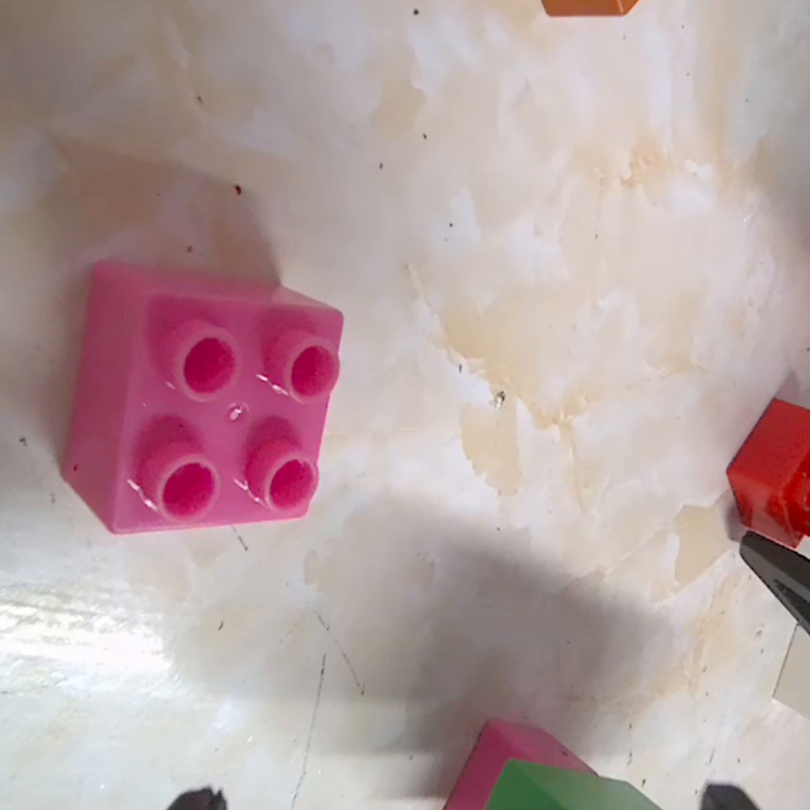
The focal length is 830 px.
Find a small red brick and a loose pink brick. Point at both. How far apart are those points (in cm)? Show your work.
Small red brick: at (782, 463), depth: about 26.3 cm
Loose pink brick: at (204, 398), depth: about 10.7 cm
Gap across the image: about 14.0 cm
Depth gap = 26.3 - 10.7 = 15.6 cm
Distance = sqrt(gap across the image^2 + depth gap^2) = sqrt(14.0^2 + 15.6^2) = 21.0 cm
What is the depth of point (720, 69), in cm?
20.5
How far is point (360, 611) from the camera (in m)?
0.17
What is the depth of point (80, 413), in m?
0.12
